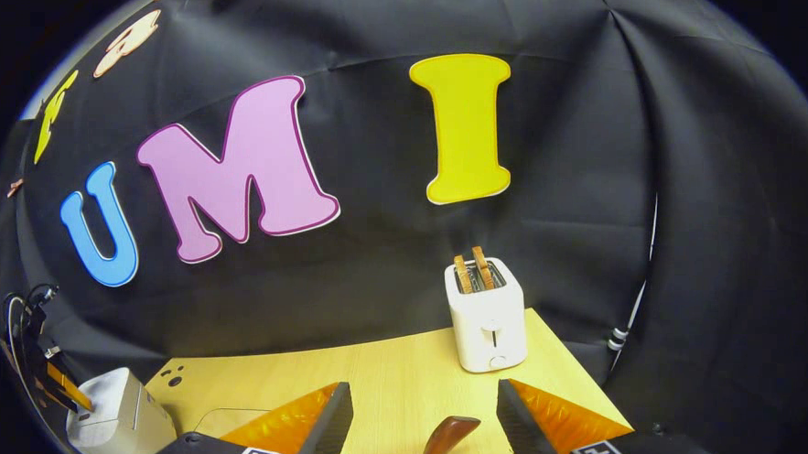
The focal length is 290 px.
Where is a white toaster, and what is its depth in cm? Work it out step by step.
Pixel: (486, 309)
Edge pixels: (453, 321), (522, 307)
Size in pixels = sqrt((522 - 453)**2 + (321 - 307)**2) = 70 px
Actual size ~ 11.6 cm
Depth = focal length * actual size / size in pixels = 290 * 11.6 / 70 = 48.1 cm
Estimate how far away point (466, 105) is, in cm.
42.9
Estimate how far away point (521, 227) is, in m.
0.58
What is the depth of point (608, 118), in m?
0.41
